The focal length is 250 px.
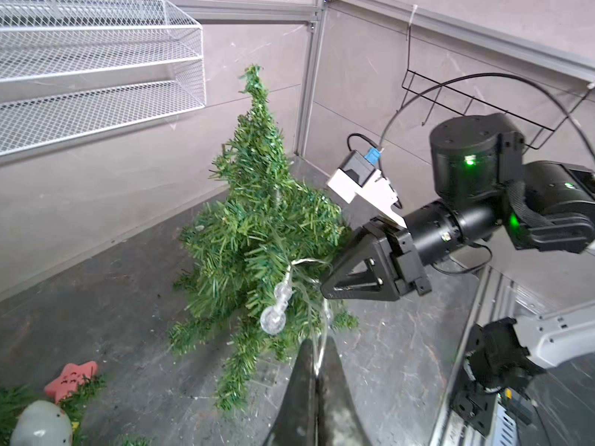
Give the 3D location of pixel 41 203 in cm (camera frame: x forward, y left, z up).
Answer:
(49.3, 46.2, 3.4)

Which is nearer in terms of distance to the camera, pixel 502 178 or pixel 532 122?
pixel 502 178

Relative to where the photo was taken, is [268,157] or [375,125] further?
[375,125]

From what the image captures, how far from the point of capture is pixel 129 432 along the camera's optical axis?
0.399 metres

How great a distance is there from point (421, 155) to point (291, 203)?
0.570m

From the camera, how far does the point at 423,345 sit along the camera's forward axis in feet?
1.718

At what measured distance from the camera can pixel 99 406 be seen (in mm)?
415

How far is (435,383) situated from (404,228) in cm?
41.1

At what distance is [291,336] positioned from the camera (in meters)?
0.291

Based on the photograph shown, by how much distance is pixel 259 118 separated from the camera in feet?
0.742

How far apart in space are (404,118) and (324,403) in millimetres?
739

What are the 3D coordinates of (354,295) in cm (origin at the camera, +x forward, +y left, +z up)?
(24.5, -5.7, -6.7)

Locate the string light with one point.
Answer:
(272, 320)

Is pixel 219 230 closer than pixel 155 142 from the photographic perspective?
Yes

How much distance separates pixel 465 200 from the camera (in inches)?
9.05

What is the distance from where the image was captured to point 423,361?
50.1 centimetres

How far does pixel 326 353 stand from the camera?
89mm

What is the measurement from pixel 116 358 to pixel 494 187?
595 mm
